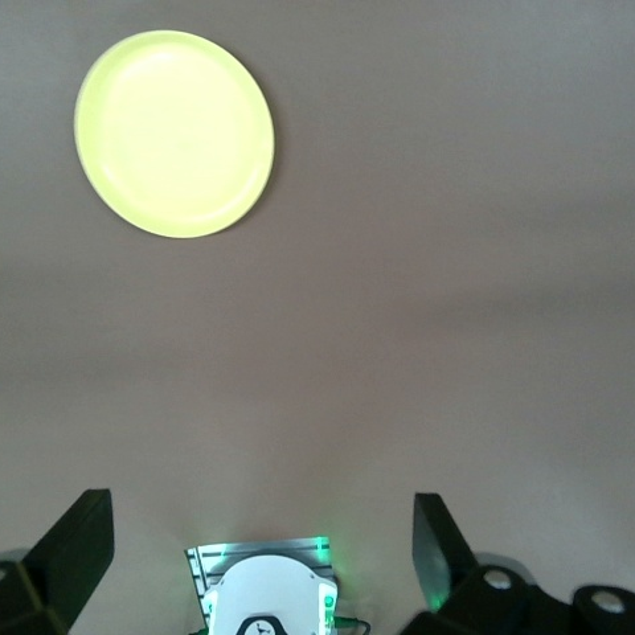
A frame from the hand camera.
you're the gripper. is the yellow plate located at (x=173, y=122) less than 200 mm from your fingertips? (Y/N)
N
